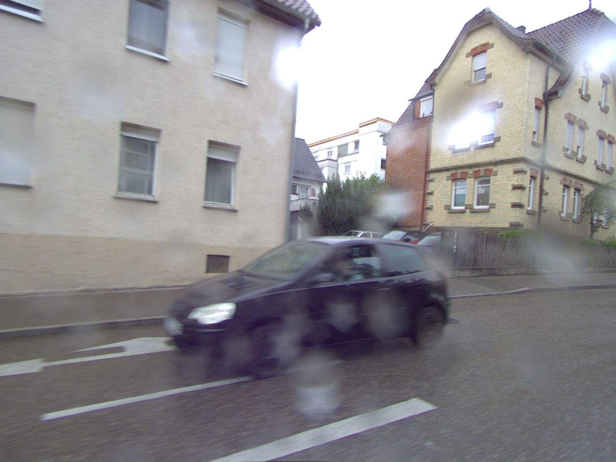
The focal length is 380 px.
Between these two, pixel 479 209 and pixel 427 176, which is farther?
pixel 427 176

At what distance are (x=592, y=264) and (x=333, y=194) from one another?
12.2 metres

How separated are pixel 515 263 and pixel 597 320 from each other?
7.84 m

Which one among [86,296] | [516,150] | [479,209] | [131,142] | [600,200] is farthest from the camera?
[600,200]

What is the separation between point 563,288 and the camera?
1194 centimetres

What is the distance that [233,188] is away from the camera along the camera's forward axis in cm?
939

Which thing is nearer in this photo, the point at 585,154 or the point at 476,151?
the point at 476,151

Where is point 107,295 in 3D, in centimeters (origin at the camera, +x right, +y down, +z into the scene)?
(-408, 126, 752)

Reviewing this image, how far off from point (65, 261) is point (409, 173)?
744 inches

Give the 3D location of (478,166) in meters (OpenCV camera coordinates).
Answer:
(8.27, -3.03, 18.89)

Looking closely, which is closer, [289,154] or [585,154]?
[289,154]

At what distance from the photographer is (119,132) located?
7.84 metres

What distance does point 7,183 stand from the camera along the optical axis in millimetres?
6638

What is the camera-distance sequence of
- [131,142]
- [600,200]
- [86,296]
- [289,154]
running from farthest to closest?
[600,200] > [289,154] > [131,142] > [86,296]

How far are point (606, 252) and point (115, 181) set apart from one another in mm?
20068

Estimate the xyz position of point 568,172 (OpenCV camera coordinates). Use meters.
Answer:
(13.16, -2.82, 19.85)

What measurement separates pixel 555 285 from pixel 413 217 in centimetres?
996

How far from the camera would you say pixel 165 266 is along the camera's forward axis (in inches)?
326

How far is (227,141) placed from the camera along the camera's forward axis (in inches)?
361

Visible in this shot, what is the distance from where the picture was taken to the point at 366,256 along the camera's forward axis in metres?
5.25

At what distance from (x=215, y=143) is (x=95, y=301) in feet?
14.1

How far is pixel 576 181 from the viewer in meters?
20.4

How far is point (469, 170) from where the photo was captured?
19.3 meters
